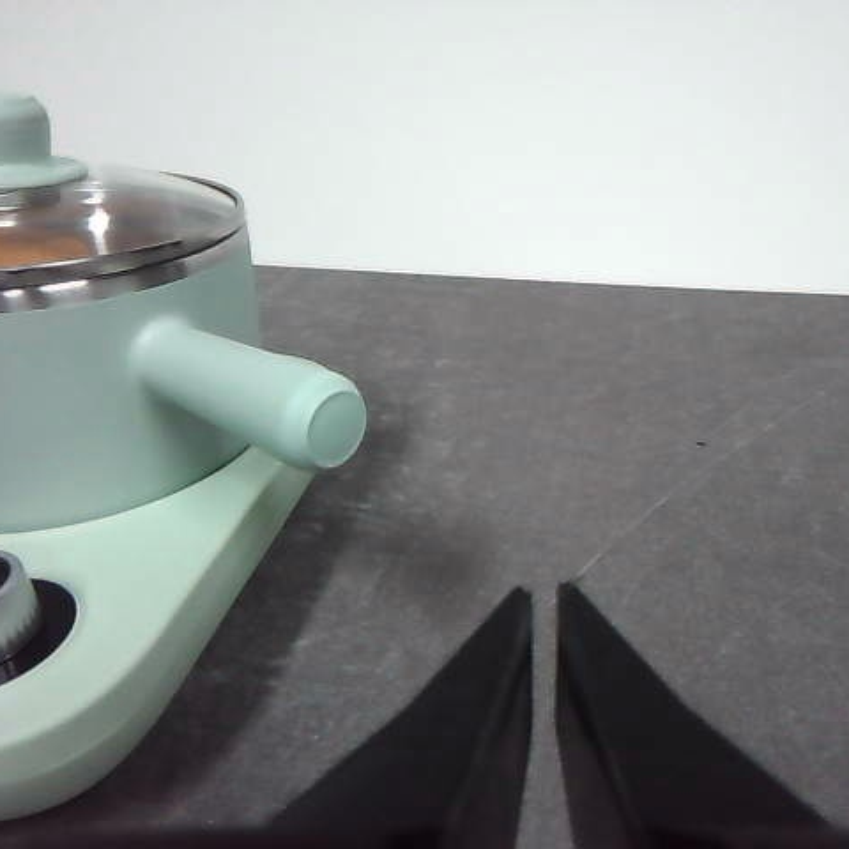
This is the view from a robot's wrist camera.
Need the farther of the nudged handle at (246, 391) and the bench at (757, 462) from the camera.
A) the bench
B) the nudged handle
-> A
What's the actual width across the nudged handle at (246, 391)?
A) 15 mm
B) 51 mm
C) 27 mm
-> C
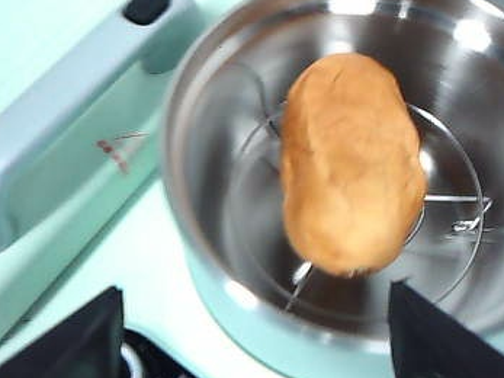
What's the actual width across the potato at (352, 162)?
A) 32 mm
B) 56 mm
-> B
